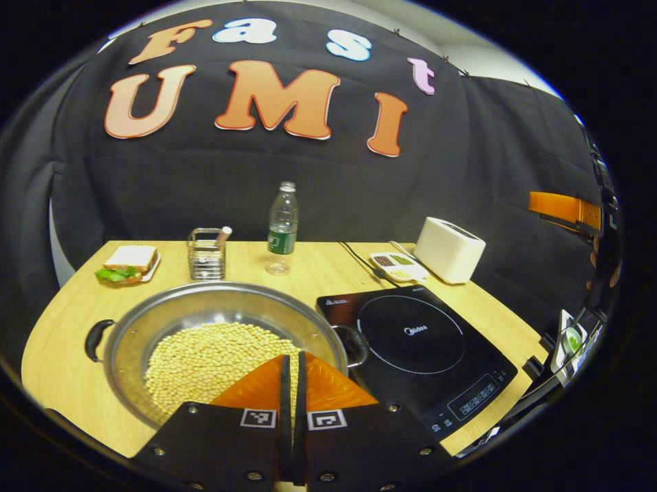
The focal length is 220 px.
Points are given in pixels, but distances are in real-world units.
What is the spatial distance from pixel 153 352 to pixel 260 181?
61.6cm

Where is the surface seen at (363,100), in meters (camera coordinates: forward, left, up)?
(0.606, -0.153, 0.575)

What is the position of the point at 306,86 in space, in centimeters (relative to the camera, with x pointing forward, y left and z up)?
(52.9, 3.9, 58.8)

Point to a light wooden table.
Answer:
(59, 354)

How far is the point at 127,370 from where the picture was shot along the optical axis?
124 mm

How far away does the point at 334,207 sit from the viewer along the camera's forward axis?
2.581ft

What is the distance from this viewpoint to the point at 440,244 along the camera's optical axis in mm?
601

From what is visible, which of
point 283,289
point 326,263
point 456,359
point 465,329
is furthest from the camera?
point 326,263

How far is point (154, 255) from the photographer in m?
0.382

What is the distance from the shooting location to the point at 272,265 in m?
0.485

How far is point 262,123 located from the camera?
0.554m

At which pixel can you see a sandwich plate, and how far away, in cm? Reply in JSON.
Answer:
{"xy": [128, 263], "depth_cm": 30.1}

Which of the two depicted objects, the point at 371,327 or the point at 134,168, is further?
the point at 134,168

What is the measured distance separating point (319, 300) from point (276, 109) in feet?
2.066

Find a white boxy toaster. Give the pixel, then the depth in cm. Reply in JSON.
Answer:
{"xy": [448, 249], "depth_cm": 56.7}

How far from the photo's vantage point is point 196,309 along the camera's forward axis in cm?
26.9

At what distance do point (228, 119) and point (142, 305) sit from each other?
2.016ft

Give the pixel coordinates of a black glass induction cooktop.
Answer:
[421, 348]

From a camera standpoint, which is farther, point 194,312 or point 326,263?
point 326,263

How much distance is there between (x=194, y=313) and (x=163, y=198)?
52.2 centimetres

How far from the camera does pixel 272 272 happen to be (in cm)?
48.4
